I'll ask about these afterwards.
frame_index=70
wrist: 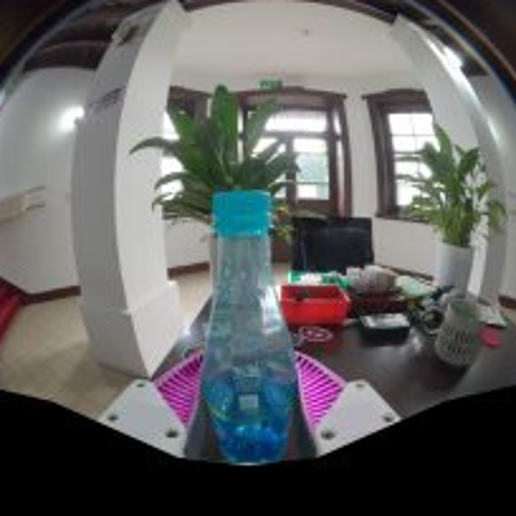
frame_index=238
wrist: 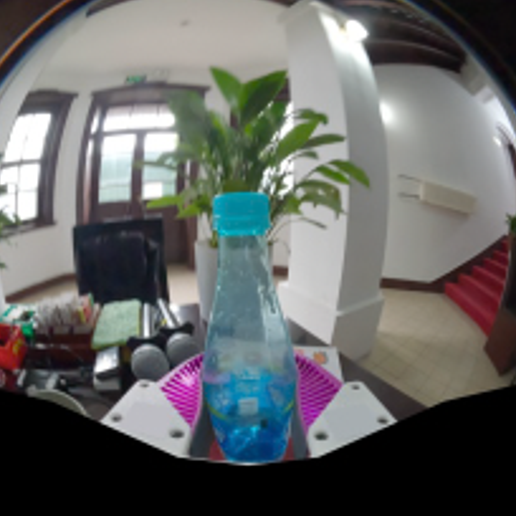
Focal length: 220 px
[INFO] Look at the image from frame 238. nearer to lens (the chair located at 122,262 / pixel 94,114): The chair located at 122,262
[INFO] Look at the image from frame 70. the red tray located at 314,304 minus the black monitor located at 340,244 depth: -56.0 centimetres
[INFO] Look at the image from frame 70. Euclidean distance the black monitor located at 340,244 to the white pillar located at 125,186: 107.8 centimetres
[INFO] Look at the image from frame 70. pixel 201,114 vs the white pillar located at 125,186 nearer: The white pillar located at 125,186
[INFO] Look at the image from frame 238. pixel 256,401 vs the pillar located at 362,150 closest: Pixel 256,401
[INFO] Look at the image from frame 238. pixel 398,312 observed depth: 194.1 centimetres
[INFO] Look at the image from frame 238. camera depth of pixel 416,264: 259.8 centimetres
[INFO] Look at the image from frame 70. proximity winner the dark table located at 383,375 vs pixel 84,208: The dark table located at 383,375
